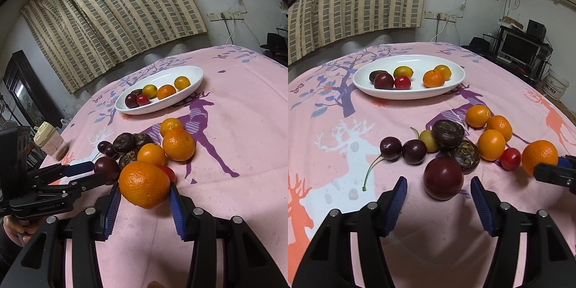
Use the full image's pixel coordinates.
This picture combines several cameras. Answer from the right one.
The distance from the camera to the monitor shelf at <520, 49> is 977 mm.
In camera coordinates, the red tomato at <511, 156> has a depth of 153 mm.
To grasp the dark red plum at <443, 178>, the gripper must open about 40 mm.
